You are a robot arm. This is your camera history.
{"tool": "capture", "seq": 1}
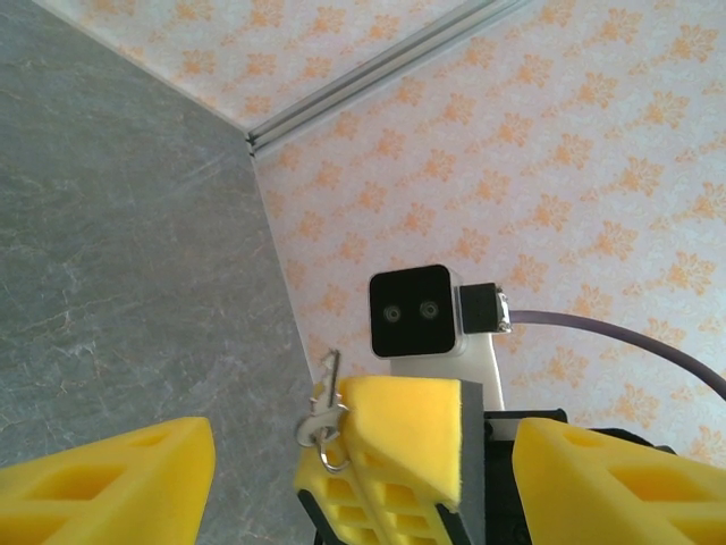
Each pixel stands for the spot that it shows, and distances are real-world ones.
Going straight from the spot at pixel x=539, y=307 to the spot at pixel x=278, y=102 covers 55 cm.
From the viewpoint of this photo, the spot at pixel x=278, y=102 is 79 cm away.
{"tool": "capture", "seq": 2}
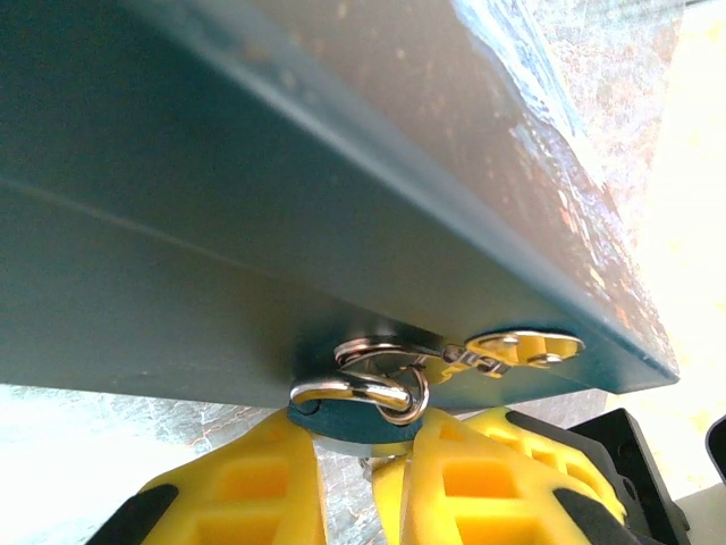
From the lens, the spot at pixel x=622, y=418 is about 16 cm away.
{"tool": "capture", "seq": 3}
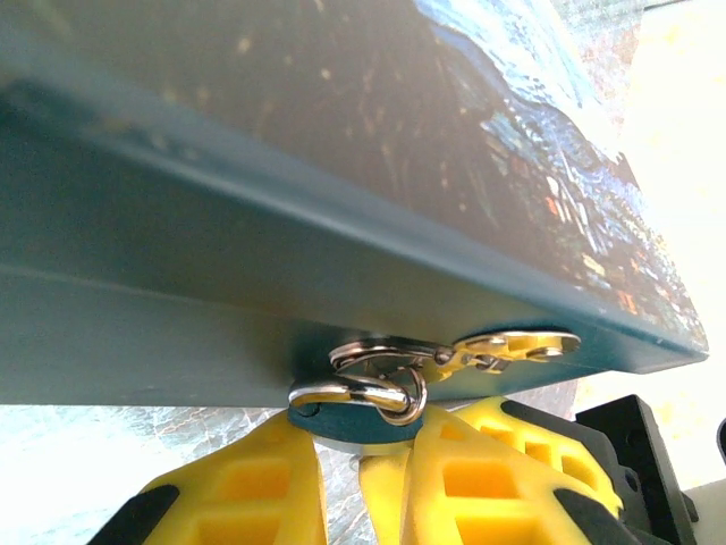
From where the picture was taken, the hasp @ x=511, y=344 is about 6 cm away.
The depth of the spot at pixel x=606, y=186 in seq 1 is 62 cm.
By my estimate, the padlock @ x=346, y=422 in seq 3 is 8 cm from the camera.
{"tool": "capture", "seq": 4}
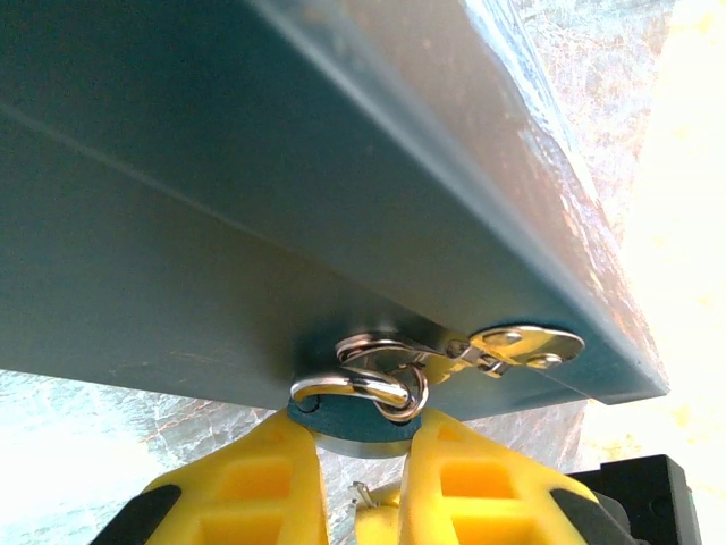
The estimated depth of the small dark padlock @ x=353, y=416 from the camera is 8 cm.
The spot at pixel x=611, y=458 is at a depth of 57 cm.
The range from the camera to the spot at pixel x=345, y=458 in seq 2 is 22 cm.
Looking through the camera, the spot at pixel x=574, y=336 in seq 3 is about 7 cm away.
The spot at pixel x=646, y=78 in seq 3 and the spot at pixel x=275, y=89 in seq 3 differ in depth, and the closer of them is the spot at pixel x=275, y=89 in seq 3.
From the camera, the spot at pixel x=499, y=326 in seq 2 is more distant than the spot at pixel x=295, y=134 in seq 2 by 3 cm.
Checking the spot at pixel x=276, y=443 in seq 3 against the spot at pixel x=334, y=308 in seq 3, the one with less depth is the spot at pixel x=334, y=308 in seq 3.
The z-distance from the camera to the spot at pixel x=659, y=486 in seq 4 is 14 cm.
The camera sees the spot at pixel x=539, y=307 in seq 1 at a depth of 64 cm.
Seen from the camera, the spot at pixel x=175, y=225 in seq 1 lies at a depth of 52 cm.
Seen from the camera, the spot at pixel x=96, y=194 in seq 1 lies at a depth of 44 cm.
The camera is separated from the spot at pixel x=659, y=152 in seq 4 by 59 cm.
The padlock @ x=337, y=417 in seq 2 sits 8 cm from the camera.
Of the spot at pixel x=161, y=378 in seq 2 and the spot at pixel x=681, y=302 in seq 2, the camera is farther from the spot at pixel x=681, y=302 in seq 2.
